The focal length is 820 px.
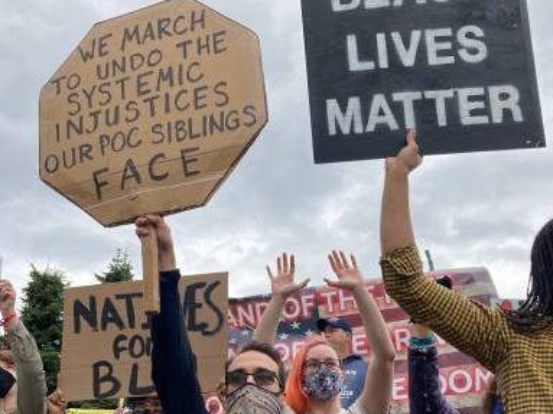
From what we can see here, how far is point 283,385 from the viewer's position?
3291 millimetres

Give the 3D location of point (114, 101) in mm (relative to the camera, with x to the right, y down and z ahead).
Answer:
(-742, -484, 3748)

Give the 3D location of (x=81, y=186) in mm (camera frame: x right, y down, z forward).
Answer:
(-864, -90, 3611)

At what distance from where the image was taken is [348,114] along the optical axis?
2933 millimetres

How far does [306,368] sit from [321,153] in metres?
1.04

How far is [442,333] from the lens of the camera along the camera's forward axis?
2.34 meters

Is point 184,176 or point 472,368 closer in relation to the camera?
point 184,176

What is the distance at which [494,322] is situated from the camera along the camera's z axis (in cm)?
238

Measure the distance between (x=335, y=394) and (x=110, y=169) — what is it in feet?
4.48

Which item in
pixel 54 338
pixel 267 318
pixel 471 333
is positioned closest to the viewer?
pixel 471 333

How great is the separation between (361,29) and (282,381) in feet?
4.57

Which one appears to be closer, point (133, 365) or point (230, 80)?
point (230, 80)

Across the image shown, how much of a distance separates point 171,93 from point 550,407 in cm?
213

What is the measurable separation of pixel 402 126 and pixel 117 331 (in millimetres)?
2258

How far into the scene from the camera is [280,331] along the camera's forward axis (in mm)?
7958

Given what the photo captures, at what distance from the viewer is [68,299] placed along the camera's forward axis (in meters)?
4.67

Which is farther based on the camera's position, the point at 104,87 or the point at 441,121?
the point at 104,87

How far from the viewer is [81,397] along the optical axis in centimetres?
424

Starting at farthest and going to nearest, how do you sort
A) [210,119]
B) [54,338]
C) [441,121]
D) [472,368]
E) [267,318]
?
[54,338] > [472,368] > [267,318] > [210,119] > [441,121]

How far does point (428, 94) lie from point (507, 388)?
3.64 ft

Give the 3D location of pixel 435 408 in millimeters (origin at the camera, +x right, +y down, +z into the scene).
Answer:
(562, 717, 2958)

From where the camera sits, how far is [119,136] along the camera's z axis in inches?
143

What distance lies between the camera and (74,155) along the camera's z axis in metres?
3.71
